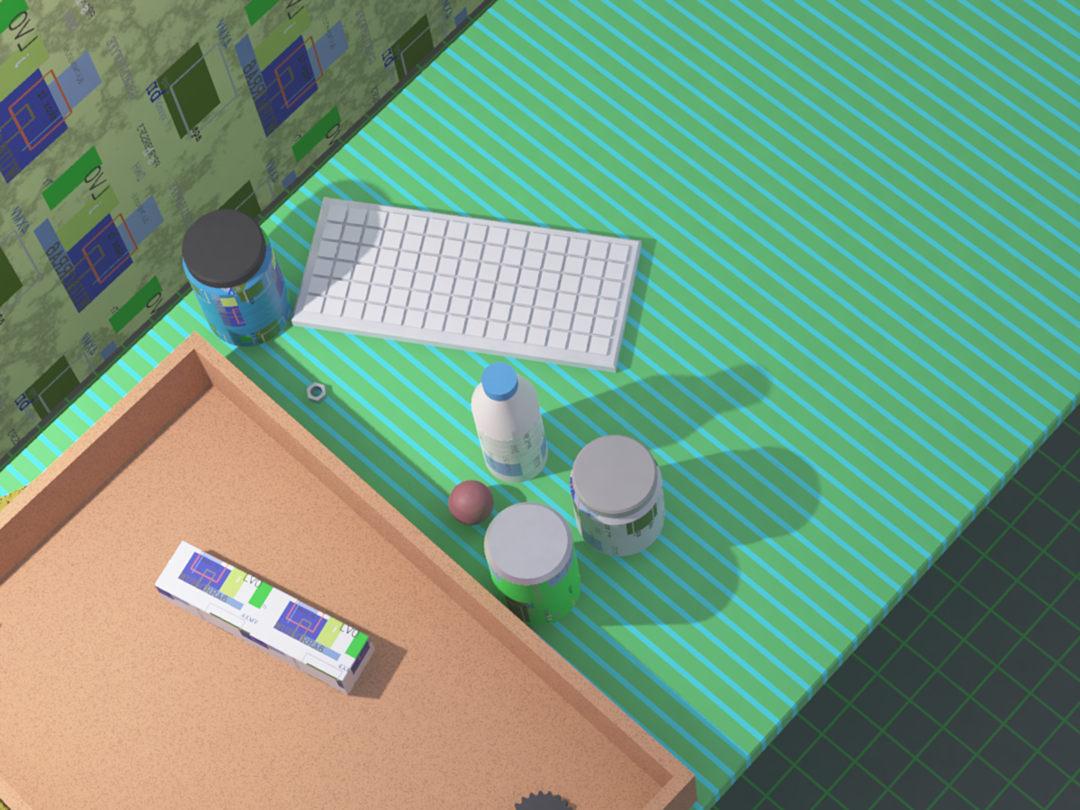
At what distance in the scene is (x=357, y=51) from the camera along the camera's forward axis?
3.030 m

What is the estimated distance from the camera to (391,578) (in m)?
2.237

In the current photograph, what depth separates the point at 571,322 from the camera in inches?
91.17

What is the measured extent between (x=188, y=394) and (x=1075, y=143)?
0.845m

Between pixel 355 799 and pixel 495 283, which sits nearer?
pixel 355 799

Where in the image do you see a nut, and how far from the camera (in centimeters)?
[319,398], 231.1 centimeters

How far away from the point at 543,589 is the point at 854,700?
755 mm

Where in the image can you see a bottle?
[509, 424]

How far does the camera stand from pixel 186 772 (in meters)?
2.180

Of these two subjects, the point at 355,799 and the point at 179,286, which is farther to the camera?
the point at 179,286

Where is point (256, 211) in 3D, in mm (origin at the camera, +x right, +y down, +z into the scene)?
(-341, -232, 3087)

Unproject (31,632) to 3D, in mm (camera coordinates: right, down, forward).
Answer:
(-446, 199, 2244)

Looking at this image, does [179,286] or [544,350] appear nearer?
[544,350]

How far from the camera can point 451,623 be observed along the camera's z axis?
87.24 inches

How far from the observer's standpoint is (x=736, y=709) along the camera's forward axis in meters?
2.169

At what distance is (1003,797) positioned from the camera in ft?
8.947

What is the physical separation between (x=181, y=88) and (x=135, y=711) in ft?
2.752

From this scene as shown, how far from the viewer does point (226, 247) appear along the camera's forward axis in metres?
2.243

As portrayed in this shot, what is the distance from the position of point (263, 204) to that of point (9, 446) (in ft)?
1.374
